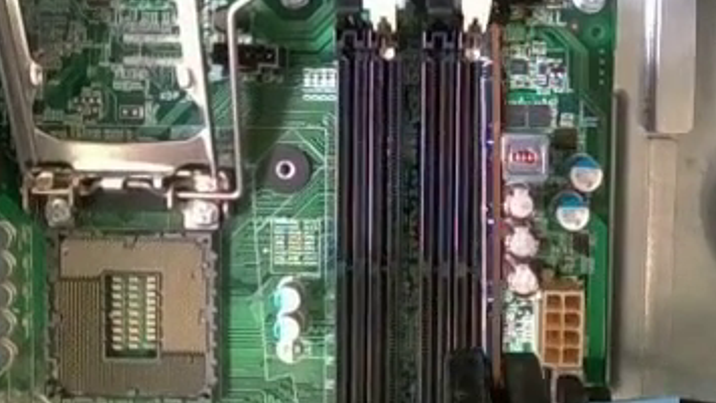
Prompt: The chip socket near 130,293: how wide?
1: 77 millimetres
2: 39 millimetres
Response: 2

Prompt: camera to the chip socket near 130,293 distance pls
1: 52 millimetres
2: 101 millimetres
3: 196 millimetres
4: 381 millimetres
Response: 3

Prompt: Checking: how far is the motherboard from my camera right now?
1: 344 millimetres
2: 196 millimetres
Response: 2

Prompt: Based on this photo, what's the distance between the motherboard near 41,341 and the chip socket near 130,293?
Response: 26 millimetres

